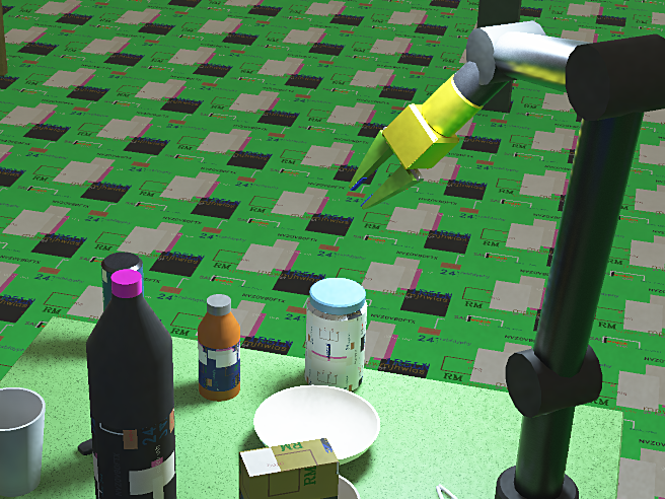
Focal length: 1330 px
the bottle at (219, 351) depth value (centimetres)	163
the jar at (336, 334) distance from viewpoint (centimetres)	164
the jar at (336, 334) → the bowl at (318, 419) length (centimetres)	11
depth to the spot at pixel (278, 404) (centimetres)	163
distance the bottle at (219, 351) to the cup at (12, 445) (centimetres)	29
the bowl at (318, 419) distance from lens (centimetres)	163
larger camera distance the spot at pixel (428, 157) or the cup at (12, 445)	spot at pixel (428, 157)
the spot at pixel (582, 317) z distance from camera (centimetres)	134
